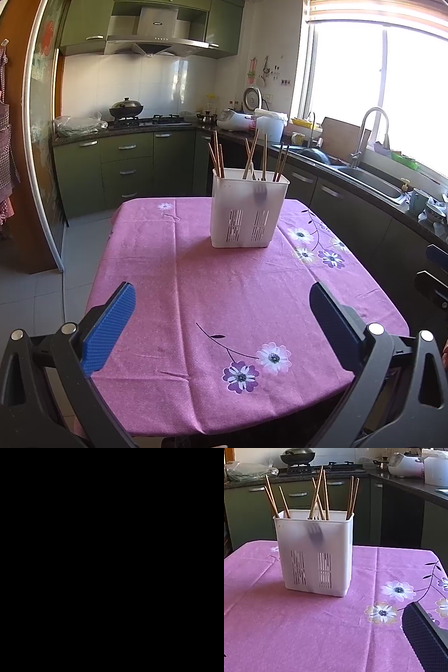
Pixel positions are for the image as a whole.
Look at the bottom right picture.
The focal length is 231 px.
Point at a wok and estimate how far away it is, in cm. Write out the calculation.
Pixel: (298, 454)
Endpoints: (280, 457), (315, 453)
Apparent size = √((315 − 280)² + (457 − 453)²) = 35 px
Real size ≈ 32.0 cm
Depth = focal length × real size / apparent size = 231 × 32.0 / 35 = 211.2 cm
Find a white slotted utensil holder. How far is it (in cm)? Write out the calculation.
Pixel: (316, 553)
Endpoints: (279, 551), (351, 554)
Apparent size = √((351 − 279)² + (554 − 551)²) = 72 px
Real size ≈ 14.0 cm
Depth = focal length × real size / apparent size = 231 × 14.0 / 72 = 44.9 cm
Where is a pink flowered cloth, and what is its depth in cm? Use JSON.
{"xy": [308, 633], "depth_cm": 35.8}
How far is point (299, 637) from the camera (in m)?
0.353
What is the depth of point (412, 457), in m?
1.442
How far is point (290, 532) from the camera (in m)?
0.423
